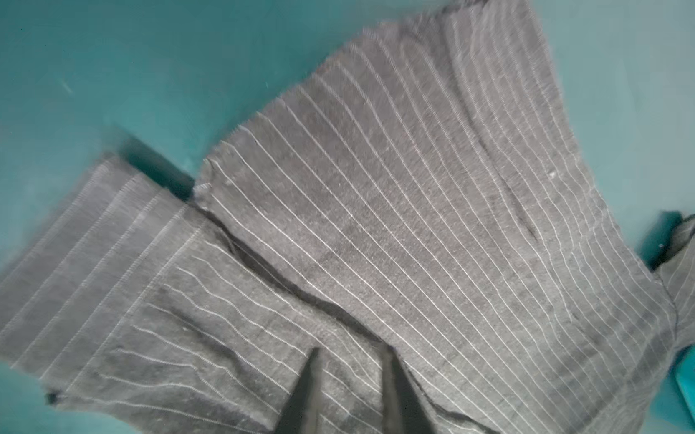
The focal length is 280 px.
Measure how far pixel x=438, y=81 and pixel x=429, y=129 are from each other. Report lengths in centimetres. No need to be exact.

3 centimetres

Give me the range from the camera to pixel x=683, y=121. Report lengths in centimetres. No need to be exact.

29 centimetres

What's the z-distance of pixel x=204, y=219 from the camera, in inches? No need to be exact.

6 inches

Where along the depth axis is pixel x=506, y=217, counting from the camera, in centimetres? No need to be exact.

23 centimetres

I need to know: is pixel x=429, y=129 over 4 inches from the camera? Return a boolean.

True

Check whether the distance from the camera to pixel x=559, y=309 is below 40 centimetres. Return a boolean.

True

